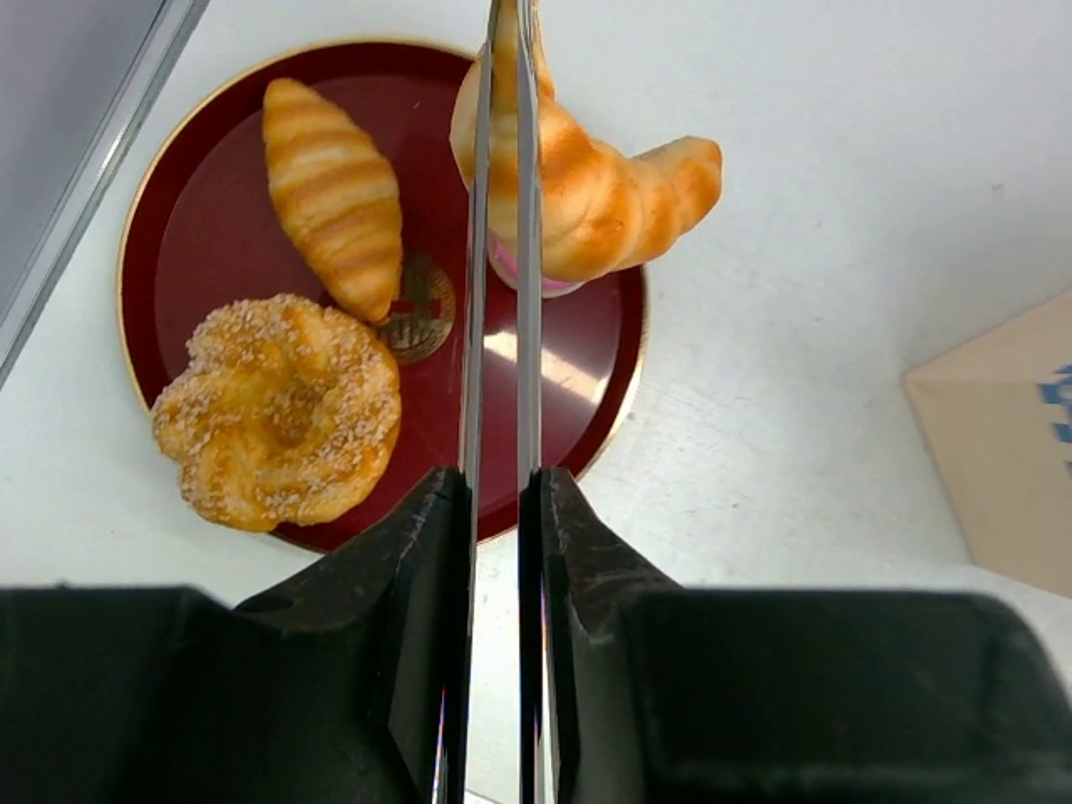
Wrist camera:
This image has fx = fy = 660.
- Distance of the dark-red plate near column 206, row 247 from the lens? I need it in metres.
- Around 0.383 metres.
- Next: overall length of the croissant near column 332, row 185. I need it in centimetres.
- Best guess, 12.2 centimetres.
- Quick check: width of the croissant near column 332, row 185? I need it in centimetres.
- Somewhere near 6.7 centimetres.
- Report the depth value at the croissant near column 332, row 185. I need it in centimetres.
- Its depth is about 34.6 centimetres.
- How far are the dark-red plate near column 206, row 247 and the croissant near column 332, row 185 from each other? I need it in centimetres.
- Roughly 9.5 centimetres.
